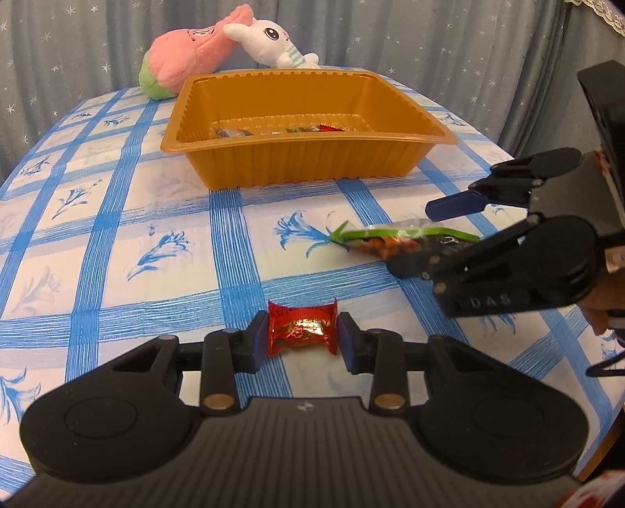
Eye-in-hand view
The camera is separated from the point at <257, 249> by 21.2 cm.
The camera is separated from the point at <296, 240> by 22.1 cm.
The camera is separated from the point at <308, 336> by 15.1 cm.
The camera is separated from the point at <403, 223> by 19.4 cm.
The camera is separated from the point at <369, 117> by 37.5 cm.
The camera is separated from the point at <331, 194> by 26.3 cm.
